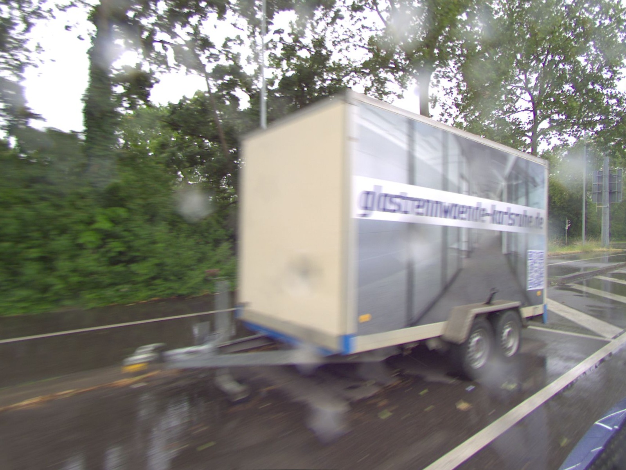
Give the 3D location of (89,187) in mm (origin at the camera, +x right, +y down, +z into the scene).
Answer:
(-4453, -915, 7528)

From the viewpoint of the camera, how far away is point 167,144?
15.0m

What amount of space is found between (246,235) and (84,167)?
5019 mm

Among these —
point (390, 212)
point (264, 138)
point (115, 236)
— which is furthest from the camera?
point (115, 236)

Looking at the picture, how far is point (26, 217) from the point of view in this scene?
614 cm

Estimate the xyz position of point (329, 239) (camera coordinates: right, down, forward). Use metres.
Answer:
(0.15, 0.04, 3.55)

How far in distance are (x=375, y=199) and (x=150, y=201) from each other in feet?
24.0

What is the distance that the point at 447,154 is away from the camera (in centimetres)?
417

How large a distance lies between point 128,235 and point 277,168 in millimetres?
4790

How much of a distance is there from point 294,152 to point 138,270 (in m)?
4.89

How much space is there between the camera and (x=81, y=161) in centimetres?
763

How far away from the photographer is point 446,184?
4.21 metres

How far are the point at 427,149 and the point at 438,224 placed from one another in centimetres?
74

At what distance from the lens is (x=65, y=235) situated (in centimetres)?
656

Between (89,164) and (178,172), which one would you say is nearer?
(89,164)

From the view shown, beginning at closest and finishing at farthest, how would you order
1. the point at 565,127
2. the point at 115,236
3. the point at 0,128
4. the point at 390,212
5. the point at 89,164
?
the point at 390,212
the point at 89,164
the point at 115,236
the point at 0,128
the point at 565,127

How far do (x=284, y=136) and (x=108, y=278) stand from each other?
494cm

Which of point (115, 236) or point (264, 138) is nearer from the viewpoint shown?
point (264, 138)

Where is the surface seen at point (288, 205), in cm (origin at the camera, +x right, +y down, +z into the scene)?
(-26, -30, 405)

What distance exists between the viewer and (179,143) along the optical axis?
12.9 metres

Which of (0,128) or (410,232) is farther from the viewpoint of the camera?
(0,128)

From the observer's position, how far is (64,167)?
7.95 m

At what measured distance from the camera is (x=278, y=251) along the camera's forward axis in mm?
4169
